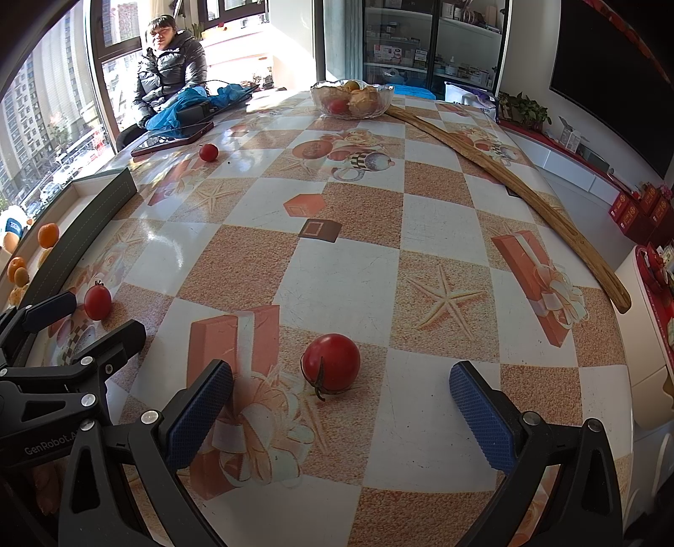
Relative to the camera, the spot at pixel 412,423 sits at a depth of 9.8 cm.
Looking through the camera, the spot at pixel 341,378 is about 9.6 cm away.
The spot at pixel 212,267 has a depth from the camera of 14.9 cm.
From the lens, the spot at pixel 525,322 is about 12.5 cm away.
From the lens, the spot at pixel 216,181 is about 21.3 cm away.
